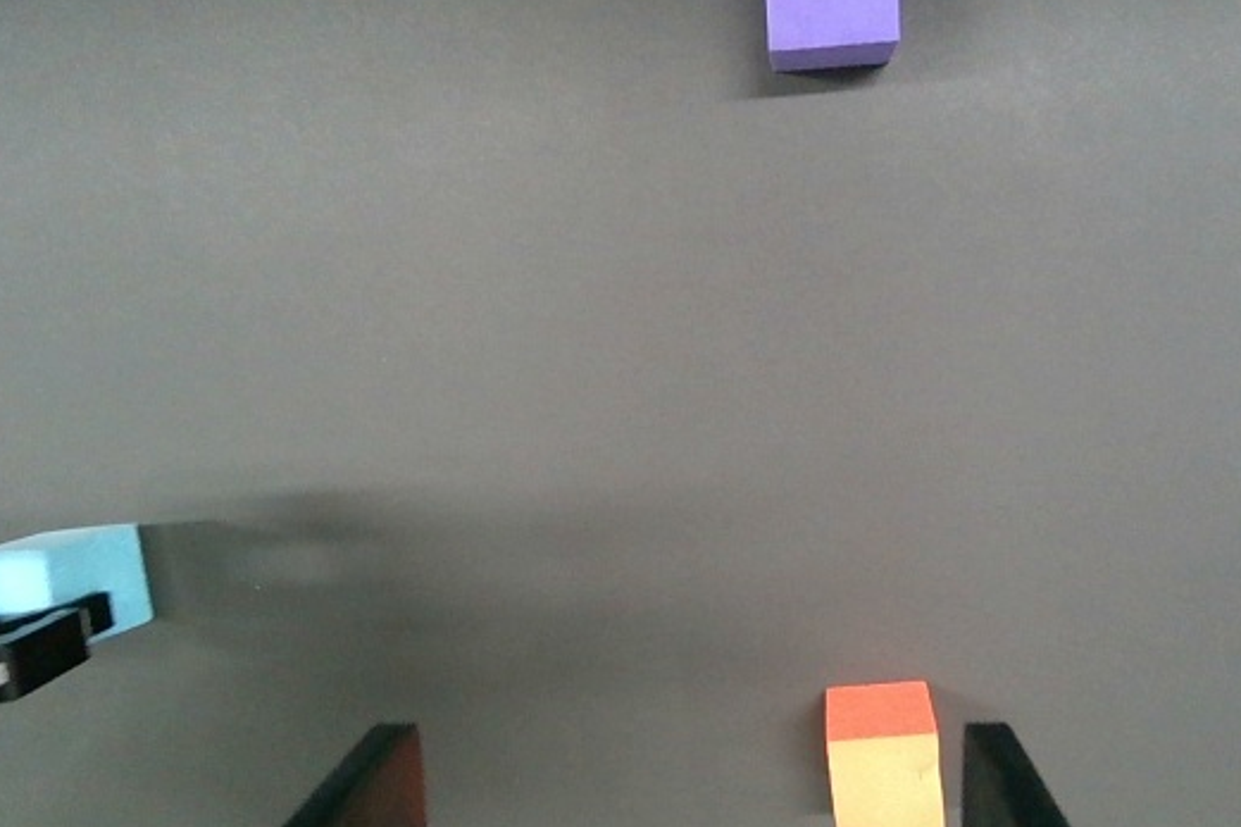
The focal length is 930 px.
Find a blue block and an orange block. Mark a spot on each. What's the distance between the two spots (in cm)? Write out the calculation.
Blue block: at (44, 570), depth ≈ 48.6 cm
Orange block: at (880, 725), depth ≈ 51.4 cm
Offset in the image plane ≈ 45.8 cm
Depth offset = 51.4 - 48.6 = 2.8 cm
Straight-line distance = sqrt(offset in the image plane^2 + depth offset^2) = sqrt(45.8^2 + 2.8^2) = 45.9 cm
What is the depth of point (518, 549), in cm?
55.9
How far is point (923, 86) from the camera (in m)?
0.484
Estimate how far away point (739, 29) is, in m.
0.486
